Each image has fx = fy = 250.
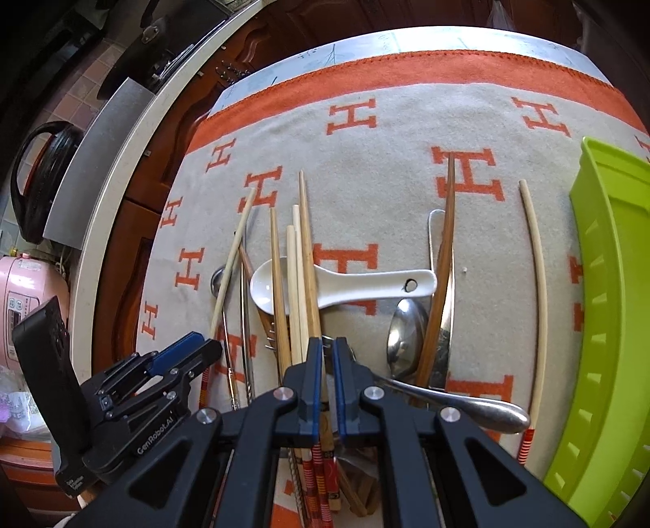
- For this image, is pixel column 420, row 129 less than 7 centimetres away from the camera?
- no
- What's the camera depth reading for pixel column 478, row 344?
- 11.4 centimetres
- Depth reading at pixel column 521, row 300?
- 10.7 centimetres
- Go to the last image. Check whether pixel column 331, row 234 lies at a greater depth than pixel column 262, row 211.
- no
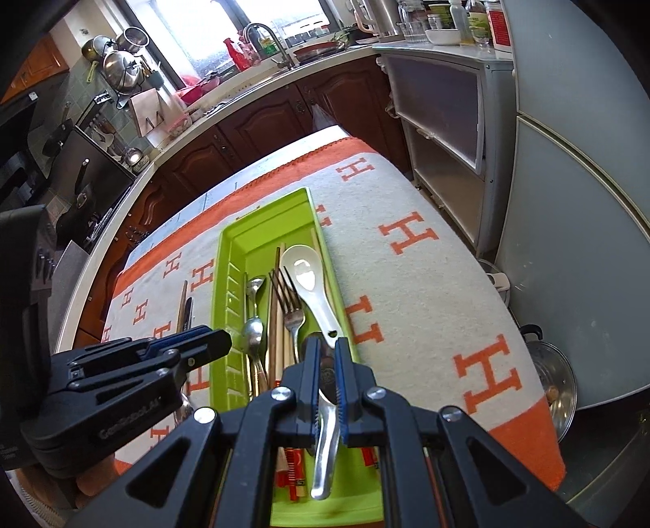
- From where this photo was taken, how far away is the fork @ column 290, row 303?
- 22.2 centimetres
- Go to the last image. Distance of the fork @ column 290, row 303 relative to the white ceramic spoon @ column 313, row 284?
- 2.7 centimetres
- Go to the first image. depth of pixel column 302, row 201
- 18.1 centimetres
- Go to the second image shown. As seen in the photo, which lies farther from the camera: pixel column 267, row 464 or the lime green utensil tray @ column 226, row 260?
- the lime green utensil tray @ column 226, row 260
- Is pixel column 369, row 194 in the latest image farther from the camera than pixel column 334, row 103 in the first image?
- yes
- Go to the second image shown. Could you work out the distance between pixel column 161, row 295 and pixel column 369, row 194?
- 35.8 centimetres
